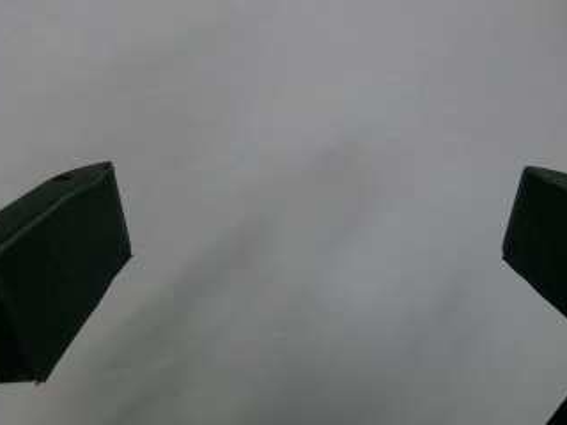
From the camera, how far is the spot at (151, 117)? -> 16.0 centimeters.
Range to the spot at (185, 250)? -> 14.7 centimeters.
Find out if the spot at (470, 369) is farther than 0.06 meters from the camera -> Yes.
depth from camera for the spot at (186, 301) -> 14.3 centimeters.
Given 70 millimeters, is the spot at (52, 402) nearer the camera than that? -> No.
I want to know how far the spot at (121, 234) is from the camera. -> 8.6 centimeters.
